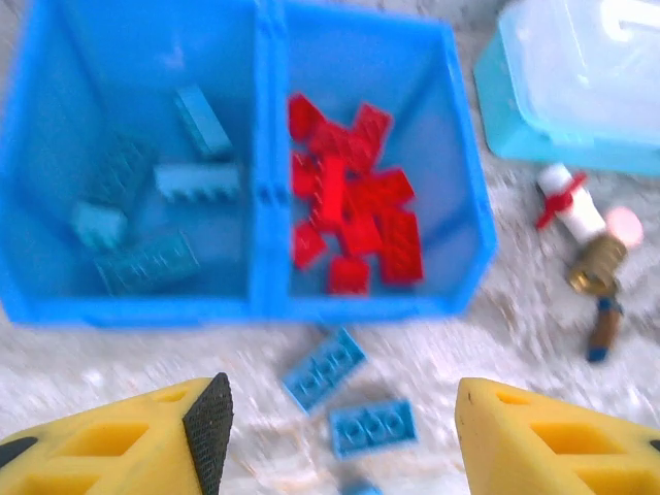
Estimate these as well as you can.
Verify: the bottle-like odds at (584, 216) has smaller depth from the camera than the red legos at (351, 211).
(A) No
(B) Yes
(A)
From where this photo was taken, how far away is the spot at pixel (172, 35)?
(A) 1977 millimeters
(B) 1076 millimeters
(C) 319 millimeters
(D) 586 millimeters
(C)
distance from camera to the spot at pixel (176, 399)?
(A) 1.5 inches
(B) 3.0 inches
(B)
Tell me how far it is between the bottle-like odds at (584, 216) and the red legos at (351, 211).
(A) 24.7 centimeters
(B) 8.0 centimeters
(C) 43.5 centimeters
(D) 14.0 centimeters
(A)
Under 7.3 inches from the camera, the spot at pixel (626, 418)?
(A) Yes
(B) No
(B)
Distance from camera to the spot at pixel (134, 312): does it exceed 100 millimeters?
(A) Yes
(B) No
(A)
